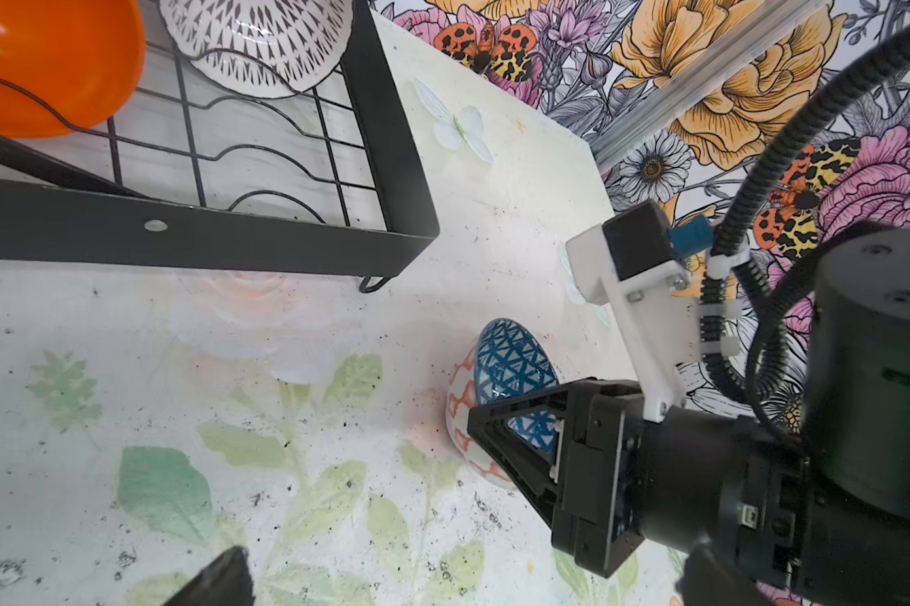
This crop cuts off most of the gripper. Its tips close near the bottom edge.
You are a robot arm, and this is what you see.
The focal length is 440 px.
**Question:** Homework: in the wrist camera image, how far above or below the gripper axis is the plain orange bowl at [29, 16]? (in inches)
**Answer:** 4.5 up

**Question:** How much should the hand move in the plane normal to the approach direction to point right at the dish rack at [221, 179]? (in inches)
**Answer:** 5.8 to the left, then 1.7 up

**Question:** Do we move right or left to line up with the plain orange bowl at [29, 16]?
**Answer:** left

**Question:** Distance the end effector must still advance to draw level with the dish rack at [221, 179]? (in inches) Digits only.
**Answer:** 8.2

